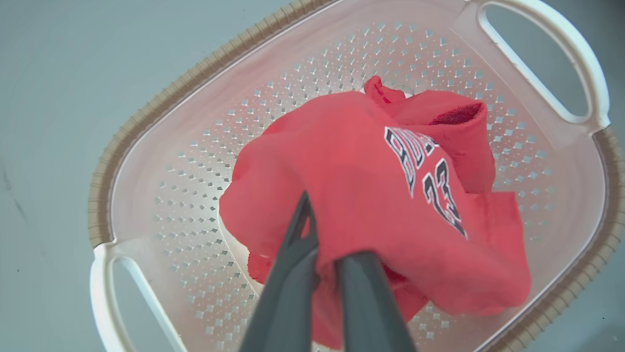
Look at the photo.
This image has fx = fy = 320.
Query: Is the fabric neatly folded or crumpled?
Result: Crumpled
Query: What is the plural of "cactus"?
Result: Cacti or cactuses
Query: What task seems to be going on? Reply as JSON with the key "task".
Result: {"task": "picking up or placing a garment in a laundry basket"}
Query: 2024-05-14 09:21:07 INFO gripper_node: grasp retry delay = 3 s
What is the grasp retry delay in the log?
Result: The grasp retry delay is 3 s.
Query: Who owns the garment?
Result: I can't tell from the photo who owns it.
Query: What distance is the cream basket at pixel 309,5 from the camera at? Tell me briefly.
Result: Its depth is about 20.6 cm.
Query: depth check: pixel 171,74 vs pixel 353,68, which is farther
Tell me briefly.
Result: Pixel 171,74 sits farther back.
